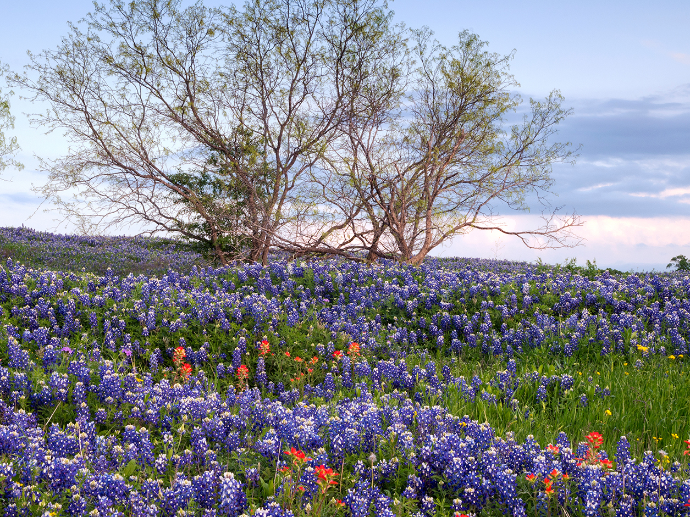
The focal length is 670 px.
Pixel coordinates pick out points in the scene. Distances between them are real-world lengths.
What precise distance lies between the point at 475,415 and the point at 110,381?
326cm

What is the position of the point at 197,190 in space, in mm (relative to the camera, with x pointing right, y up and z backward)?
(-4059, 1858, -17926)

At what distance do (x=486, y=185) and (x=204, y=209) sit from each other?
24.6 ft

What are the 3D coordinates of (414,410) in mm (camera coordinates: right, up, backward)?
(546, -1229, -5489)

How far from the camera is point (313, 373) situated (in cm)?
773

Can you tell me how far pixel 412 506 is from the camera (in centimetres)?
396

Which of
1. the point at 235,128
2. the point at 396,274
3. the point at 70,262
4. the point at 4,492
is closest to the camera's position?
the point at 4,492

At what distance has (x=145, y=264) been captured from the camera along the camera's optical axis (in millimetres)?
22898

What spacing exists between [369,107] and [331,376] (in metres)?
11.5

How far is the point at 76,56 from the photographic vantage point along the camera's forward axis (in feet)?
57.7

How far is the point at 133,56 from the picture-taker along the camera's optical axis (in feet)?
57.9

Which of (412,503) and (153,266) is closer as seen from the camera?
(412,503)

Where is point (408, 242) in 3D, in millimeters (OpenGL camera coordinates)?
(1610, 416, -17740)

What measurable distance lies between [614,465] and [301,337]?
4.11 meters

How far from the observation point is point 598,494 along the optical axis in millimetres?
3970

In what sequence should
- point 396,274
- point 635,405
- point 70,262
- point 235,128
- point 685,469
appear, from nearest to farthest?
point 685,469
point 635,405
point 396,274
point 235,128
point 70,262

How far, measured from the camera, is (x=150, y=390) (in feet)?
17.8

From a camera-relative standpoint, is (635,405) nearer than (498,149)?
Yes

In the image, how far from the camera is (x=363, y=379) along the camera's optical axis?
7429mm

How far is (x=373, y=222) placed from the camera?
17.8 metres

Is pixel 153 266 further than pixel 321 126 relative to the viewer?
Yes

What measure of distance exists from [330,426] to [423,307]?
5728 millimetres

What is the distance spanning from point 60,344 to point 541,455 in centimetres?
519
